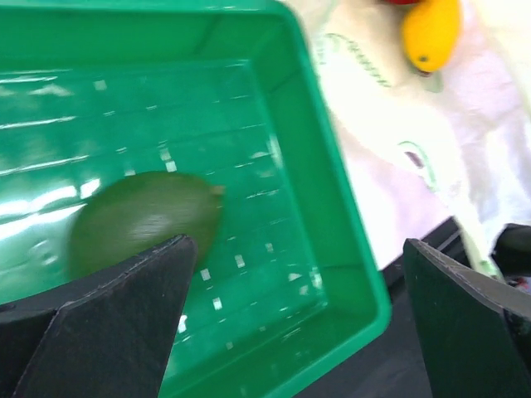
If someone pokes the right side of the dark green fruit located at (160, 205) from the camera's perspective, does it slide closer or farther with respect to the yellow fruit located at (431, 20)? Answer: Farther.
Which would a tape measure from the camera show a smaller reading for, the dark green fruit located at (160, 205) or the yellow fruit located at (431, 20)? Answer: The dark green fruit.
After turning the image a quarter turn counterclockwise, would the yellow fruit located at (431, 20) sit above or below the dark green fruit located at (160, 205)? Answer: Above.
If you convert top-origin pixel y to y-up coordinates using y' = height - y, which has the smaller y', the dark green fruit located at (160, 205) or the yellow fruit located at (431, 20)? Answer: The dark green fruit.
